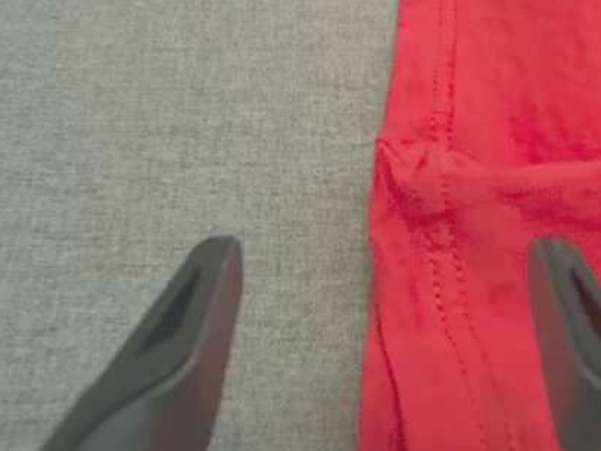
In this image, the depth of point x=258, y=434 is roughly thirteen centimetres.
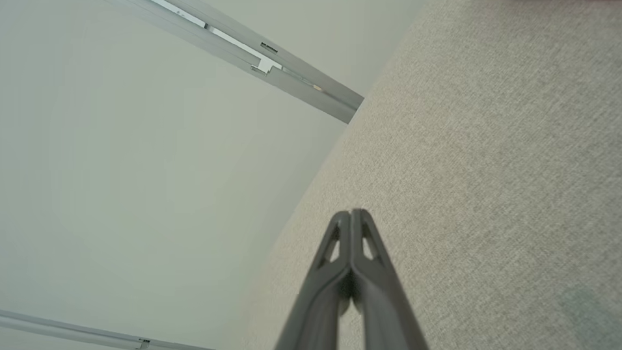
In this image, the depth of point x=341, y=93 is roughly seventy-four centimetres.
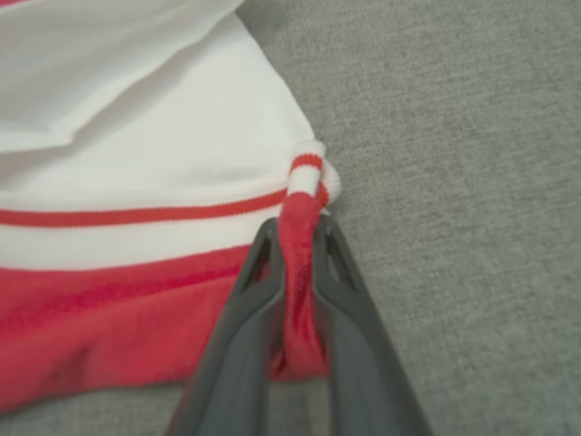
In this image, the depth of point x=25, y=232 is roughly eleven centimetres.
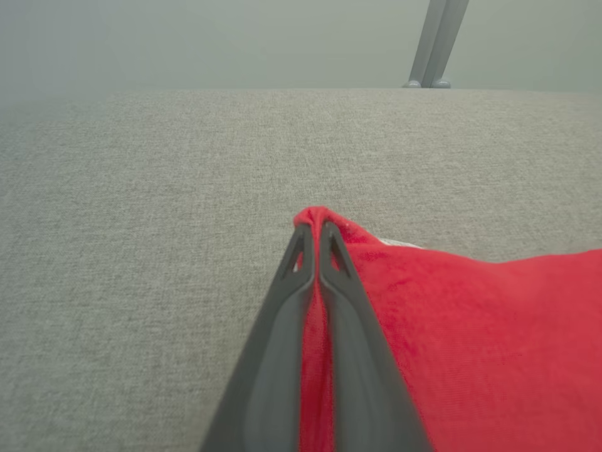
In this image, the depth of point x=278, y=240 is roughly fifteen centimetres.
